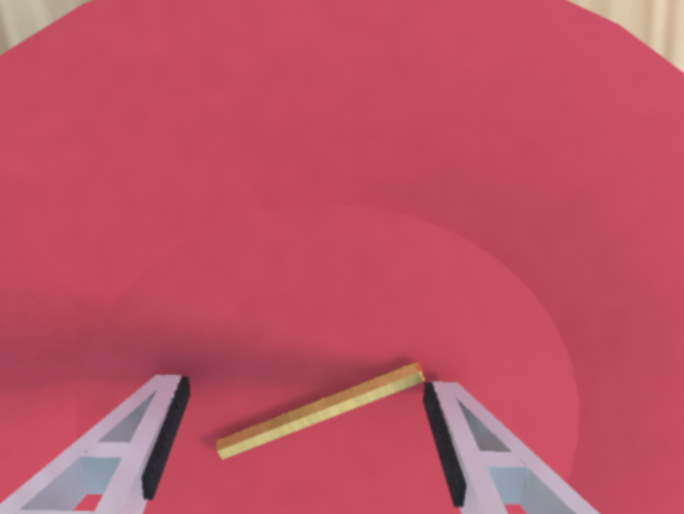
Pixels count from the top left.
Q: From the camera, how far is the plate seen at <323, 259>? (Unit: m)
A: Around 0.104 meters
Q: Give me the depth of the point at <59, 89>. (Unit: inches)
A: Around 3.3 inches
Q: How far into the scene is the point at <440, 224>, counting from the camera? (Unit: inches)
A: Around 4.0 inches
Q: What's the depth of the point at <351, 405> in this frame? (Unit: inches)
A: Around 4.4 inches
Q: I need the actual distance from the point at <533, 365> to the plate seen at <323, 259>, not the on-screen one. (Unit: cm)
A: Around 4.8 centimeters
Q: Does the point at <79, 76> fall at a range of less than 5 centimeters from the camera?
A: No
